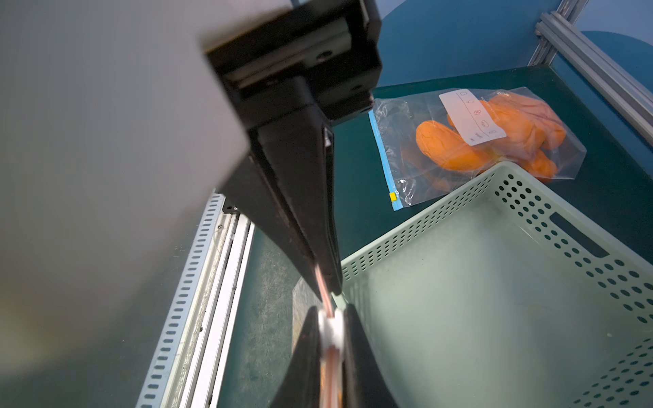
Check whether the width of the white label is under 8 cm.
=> Yes.
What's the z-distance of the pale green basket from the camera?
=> 34 cm.
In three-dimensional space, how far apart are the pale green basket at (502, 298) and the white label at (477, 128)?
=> 25 cm.
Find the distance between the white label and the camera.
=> 39 cm.
